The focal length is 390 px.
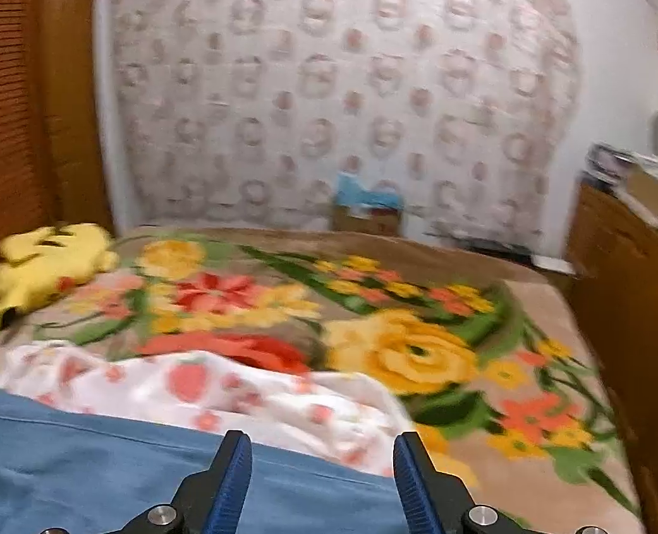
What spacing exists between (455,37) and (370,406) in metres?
1.631

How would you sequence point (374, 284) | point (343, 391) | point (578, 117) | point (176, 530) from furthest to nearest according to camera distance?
1. point (578, 117)
2. point (374, 284)
3. point (343, 391)
4. point (176, 530)

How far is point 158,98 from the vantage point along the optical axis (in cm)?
179.7

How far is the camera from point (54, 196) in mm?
1026

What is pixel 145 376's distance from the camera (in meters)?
0.561

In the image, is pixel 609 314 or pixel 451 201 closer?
pixel 609 314

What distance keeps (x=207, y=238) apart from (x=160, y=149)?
0.953m

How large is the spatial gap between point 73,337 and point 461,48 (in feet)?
5.814

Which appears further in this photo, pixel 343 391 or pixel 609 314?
pixel 609 314

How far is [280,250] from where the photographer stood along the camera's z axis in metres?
1.206

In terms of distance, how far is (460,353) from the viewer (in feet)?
2.571

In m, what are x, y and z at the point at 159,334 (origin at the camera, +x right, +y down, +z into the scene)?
(-0.355, 0.134, 0.784)

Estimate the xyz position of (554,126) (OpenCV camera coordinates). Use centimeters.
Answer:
(101.8, -68.2, 156.3)

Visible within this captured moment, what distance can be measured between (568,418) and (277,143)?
63.80 inches

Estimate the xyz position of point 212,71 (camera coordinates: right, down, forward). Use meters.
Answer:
(-0.533, -0.960, 1.715)

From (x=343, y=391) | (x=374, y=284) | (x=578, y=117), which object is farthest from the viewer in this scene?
(x=578, y=117)

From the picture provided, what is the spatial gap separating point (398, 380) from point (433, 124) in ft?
4.370

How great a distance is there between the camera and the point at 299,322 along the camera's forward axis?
0.861m

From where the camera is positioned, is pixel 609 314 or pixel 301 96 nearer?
pixel 609 314

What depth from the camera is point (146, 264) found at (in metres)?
1.070

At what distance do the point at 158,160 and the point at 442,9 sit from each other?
1.558 meters

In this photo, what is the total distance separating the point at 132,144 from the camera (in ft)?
6.300

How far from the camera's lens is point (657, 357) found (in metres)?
0.905
